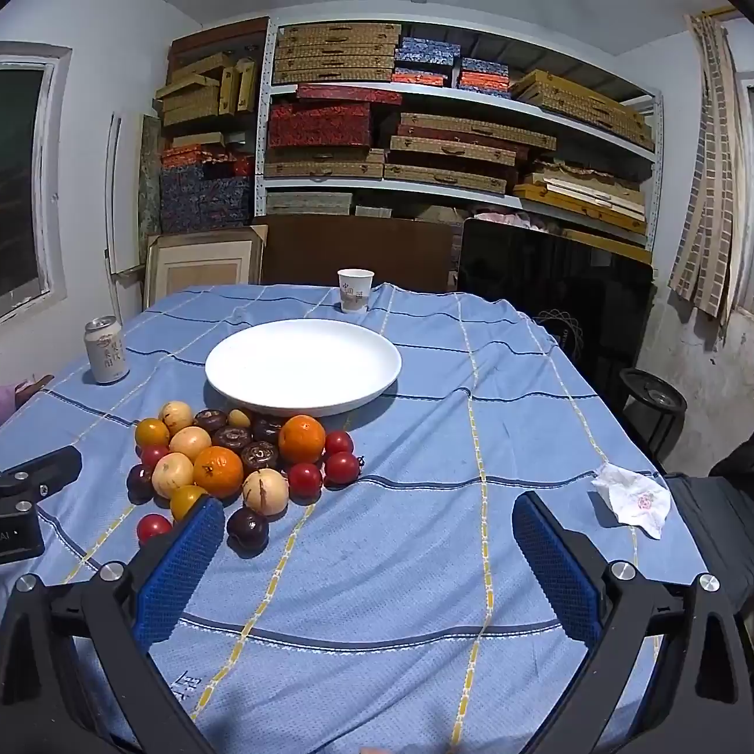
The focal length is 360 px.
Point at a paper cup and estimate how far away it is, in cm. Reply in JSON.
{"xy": [353, 281], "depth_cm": 67.9}
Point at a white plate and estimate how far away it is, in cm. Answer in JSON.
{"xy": [317, 368], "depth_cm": 49.6}
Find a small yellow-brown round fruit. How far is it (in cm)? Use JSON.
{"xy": [150, 430], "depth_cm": 31.4}
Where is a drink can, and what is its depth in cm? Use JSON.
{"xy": [101, 333], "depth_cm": 40.0}
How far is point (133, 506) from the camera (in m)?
0.264
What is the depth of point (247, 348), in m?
0.510
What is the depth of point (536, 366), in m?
0.542
